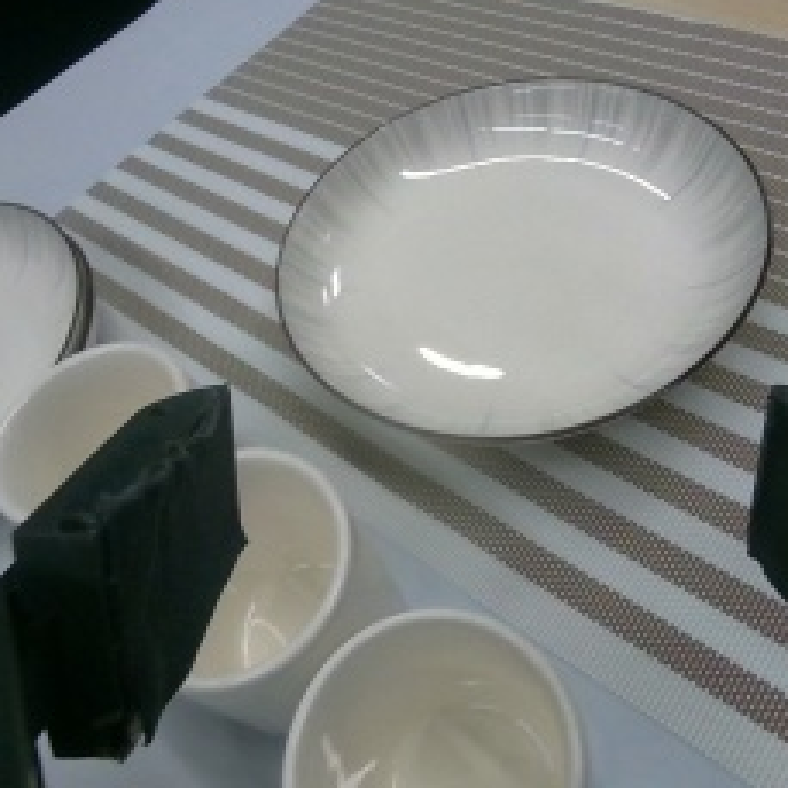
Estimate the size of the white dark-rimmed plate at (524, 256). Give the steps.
Actual span ≈ 17.9 cm
Edge pixels: (280, 259), (769, 259)
Span in pixels = 769 - 280 = 489 px
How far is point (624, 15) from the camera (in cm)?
39.7
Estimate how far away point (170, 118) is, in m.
0.433
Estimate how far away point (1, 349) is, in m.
0.335
